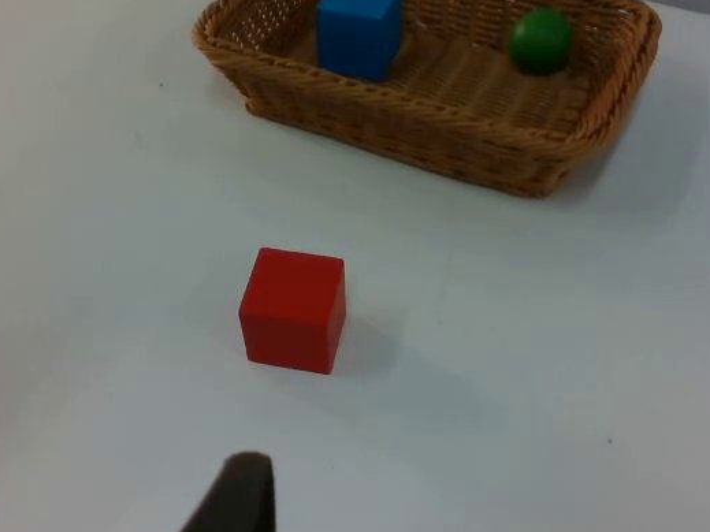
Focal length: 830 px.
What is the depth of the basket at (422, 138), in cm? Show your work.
True size: about 29.9 cm
Edge pixels: (210, 5), (629, 110)
Size in the image = sqrt((629 - 210)^2 + (110 - 5)^2) = 432 px
Distance from the camera = focal length * true size / size in the image = 830 * 29.9 / 432 = 57.4 cm
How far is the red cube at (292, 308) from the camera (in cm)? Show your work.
True size: about 6.6 cm
Edge pixels: (283, 367), (302, 254)
Size in the image = sqrt((302 - 283)^2 + (367 - 254)^2) = 115 px
Distance from the camera = focal length * true size / size in the image = 830 * 6.6 / 115 = 47.6 cm
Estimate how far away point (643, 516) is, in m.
0.411
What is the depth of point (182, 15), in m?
0.723
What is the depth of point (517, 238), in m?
0.535
